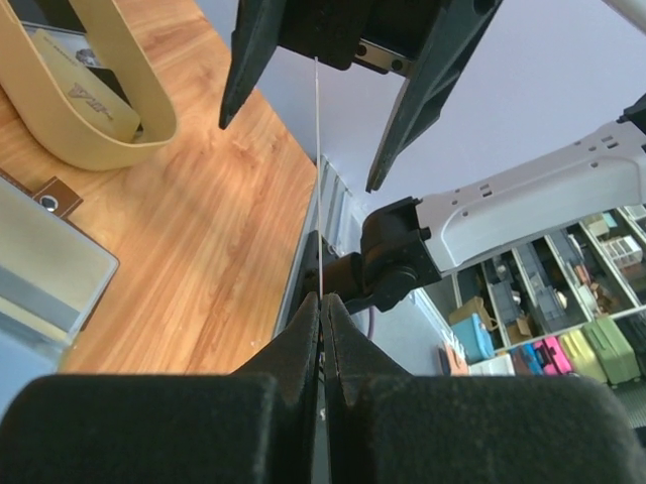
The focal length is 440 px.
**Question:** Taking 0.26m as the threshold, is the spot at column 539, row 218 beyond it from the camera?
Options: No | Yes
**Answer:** Yes

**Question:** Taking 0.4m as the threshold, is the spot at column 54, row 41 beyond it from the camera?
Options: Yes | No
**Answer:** No

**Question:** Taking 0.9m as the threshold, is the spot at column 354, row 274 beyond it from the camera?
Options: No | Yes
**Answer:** No

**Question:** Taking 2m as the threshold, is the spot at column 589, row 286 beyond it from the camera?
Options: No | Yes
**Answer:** Yes

